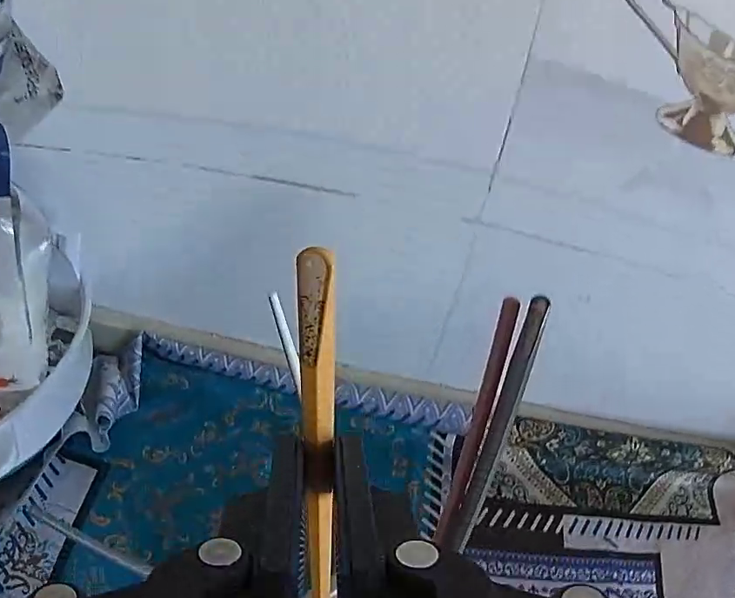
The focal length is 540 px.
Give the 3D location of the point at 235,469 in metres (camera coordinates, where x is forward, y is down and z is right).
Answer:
(0.332, 0.112, -0.086)

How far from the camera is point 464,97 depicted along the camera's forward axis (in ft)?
0.781

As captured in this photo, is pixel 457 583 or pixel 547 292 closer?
pixel 457 583

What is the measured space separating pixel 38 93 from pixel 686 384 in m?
0.418

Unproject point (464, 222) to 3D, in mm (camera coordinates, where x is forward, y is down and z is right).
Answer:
(281, -41, 52)

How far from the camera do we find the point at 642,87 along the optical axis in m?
0.218

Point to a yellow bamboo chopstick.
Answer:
(317, 363)

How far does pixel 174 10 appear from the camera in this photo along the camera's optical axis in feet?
0.733

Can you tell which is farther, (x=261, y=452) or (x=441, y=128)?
(x=261, y=452)

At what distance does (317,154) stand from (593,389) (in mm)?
239

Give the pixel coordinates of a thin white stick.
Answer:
(283,333)

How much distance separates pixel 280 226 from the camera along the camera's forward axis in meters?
0.299

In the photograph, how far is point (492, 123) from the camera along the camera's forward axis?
244 millimetres

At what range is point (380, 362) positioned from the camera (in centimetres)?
35.5

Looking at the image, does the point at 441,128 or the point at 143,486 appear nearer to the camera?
the point at 441,128

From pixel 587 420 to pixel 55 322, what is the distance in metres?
0.350

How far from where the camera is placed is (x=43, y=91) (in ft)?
0.596

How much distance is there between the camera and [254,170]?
278 millimetres

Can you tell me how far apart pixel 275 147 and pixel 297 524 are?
22.1cm
